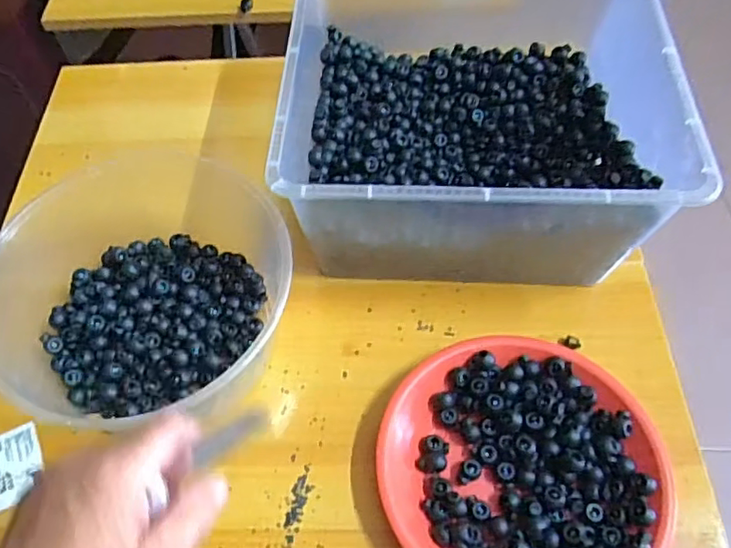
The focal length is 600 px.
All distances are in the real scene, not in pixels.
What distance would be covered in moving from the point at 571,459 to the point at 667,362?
0.391 ft

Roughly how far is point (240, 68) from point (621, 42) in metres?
0.378

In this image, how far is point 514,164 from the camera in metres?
0.560

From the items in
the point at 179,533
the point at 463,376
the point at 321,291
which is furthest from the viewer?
the point at 321,291

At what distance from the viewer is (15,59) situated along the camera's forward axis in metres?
0.705

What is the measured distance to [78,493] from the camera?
273mm

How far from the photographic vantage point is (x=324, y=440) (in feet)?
1.498

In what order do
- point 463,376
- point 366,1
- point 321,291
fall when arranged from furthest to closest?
point 366,1 → point 321,291 → point 463,376

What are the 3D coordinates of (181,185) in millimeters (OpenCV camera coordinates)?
(-182, -87, 584)

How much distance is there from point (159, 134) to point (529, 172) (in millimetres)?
373

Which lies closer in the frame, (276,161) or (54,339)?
(276,161)

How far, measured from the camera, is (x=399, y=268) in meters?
0.524

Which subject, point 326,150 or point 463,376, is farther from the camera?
point 326,150

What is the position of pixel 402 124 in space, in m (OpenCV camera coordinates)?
(0.034, -0.139, 0.569)

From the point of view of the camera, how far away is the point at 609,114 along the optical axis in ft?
1.790

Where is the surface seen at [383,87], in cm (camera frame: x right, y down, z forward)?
(1.6, -17.9, 58.6)

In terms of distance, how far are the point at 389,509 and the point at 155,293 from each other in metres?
0.255

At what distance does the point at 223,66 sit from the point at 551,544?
1.848 ft

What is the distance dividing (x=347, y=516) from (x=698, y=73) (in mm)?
1584

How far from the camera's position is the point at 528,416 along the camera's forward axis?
443 mm

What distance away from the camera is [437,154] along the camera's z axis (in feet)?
1.874

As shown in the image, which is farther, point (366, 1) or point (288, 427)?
point (366, 1)

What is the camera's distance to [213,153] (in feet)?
2.001
